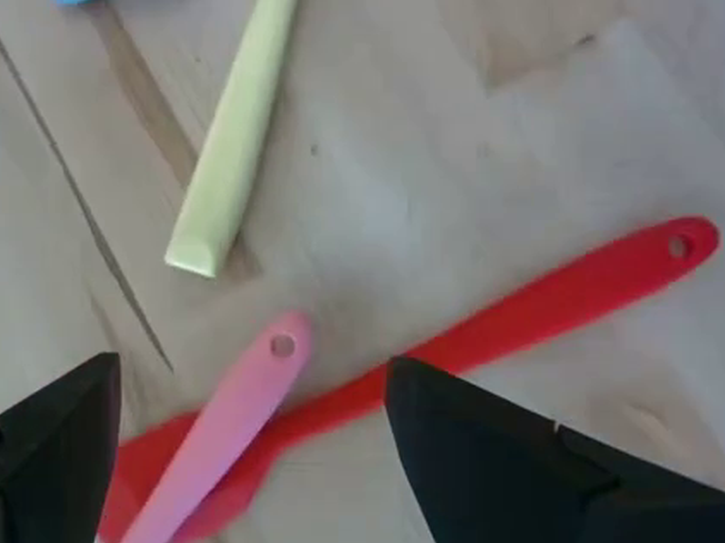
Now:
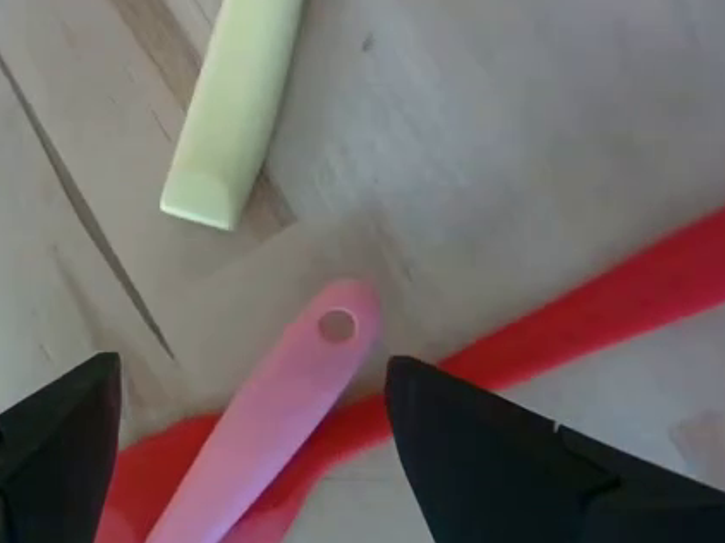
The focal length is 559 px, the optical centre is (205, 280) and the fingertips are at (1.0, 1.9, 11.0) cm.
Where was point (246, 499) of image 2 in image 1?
[214, 478]
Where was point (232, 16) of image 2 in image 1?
[221, 125]
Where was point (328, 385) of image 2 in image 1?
[276, 390]
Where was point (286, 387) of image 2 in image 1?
[246, 391]
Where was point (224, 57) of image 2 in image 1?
[214, 154]
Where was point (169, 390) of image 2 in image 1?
[165, 393]
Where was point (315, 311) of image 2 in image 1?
[268, 335]
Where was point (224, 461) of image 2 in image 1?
[200, 447]
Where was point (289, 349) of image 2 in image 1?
[249, 363]
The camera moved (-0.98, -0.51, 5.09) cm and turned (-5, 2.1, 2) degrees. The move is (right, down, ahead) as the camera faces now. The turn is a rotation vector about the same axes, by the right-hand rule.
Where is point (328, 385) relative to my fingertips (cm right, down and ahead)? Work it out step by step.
In image 1: (276, 390)
Lens distortion: small
Without the rotation = (276, 390) rotated by (5, -2.1, -2) degrees = (257, 338)
Shift in x = 257 - 328 = -71 px
Pixels from centre = 257 - 205 = 52 px
Depth = (focal length × move right - pixels from centre × move ahead) / shift = (559 × (-0.98) - 52 × 5.09) / (-71) = (-547.82 - 264.68) / (-71) = -812.5 / (-71) = 11.4 cm
Right of the camera = (x - centre x) × depth / focal length = (328 - 205) × 11.4 / 559 = 2.5 cm
Down from the camera = (y - centre y) × depth / focal length = (385 - 280) × 11.4 / 559 = 2.1 cm
From the fingertips = (right, down, depth) - fingertips = (2.5, 2.1, 11.4) - (1.0, 1.9, 11.0) = (1.5, 0.2, 0.4) cm
Would the fingertips close on that exact spot? yes
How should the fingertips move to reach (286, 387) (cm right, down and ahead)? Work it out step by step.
In image 1: (246, 391)
Lens distortion: small
Without the rotation = (246, 391) rotated by (5, -2.1, -2) degrees = (228, 340)
Shift in x = 228 - 286 = -58 px
Pixels from centre = 228 - 205 = 23 px
Depth = (focal length × move right - pixels from centre × move ahead) / shift = (559 × (-0.98) - 23 × 5.09) / (-58) = (-547.82 - 117.07) / (-58) = -664.89 / (-58) = 11.5 cm
Right of the camera = (x - centre x) × depth / focal length = (286 - 205) × 11.5 / 559 = 1.7 cm
Down from the camera = (y - centre y) × depth / focal length = (387 - 280) × 11.5 / 559 = 2.2 cm
From the fingertips = (right, down, depth) - fingertips = (1.7, 2.2, 11.5) - (1.0, 1.9, 11.0) = (0.7, 0.3, 0.5) cm
Would the fingertips close on that exact spot? yes
